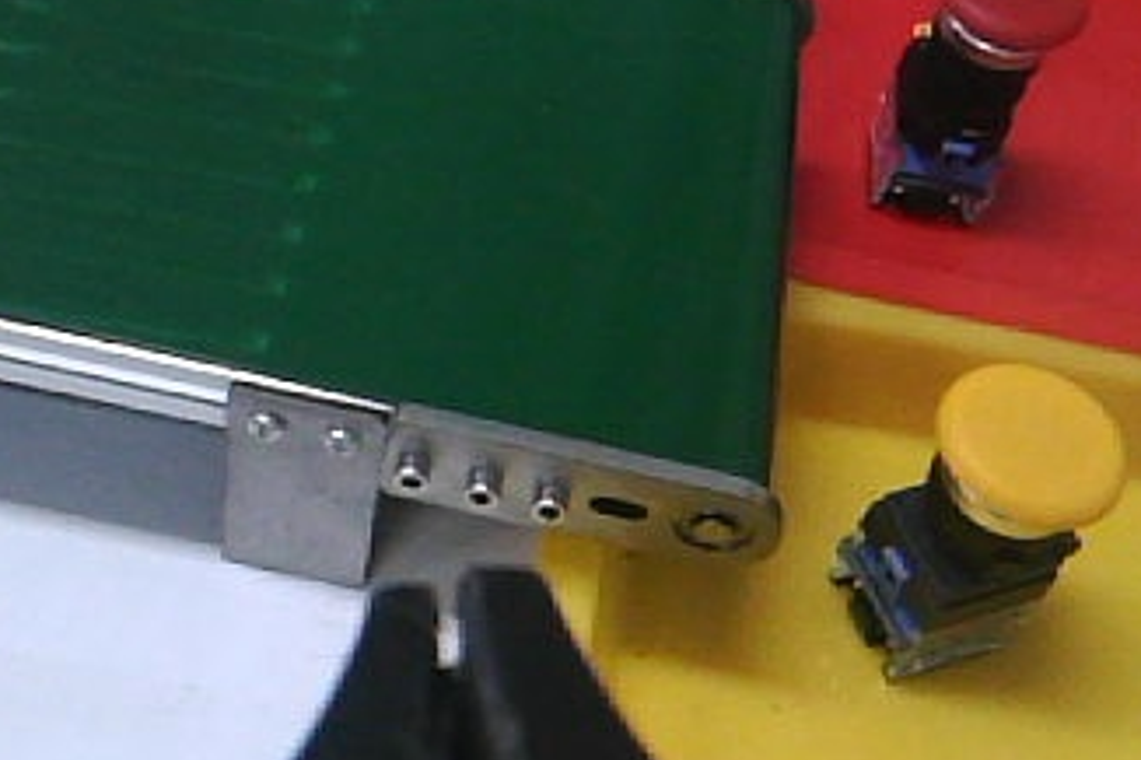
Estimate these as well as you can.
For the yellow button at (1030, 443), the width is 1.4 inches.
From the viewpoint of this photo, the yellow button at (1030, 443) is 13.6 inches away.
